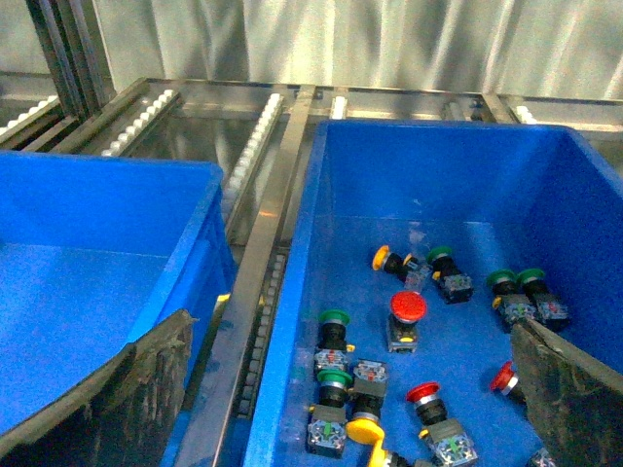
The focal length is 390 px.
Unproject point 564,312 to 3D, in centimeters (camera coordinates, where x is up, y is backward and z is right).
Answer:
(-8.9, -46.7, 30.7)

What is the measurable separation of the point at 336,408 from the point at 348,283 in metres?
0.199

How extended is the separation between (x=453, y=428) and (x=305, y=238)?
22.4 centimetres

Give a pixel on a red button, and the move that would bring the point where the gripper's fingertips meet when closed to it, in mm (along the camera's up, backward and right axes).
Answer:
[407,305], offset (-56, -347, 102)

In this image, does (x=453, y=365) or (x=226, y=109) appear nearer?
(x=453, y=365)

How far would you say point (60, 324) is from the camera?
48.1 centimetres

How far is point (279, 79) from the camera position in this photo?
3.305ft

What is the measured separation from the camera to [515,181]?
23.11 inches

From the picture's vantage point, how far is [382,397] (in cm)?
38.3

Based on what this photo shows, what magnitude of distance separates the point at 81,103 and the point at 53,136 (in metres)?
0.130

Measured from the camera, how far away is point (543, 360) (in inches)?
3.31

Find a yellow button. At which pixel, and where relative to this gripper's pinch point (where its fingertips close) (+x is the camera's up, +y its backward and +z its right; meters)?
(365, 427), offset (-0.156, -0.262, 0.042)

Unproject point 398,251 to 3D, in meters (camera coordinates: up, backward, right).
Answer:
(-0.019, -0.591, 0.133)

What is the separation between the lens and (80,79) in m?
0.899

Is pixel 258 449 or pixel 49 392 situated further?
pixel 49 392

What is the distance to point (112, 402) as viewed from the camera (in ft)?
0.233

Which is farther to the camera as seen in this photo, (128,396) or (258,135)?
(258,135)

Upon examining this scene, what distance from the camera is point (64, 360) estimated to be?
0.445 metres

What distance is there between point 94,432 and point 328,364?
36.8cm
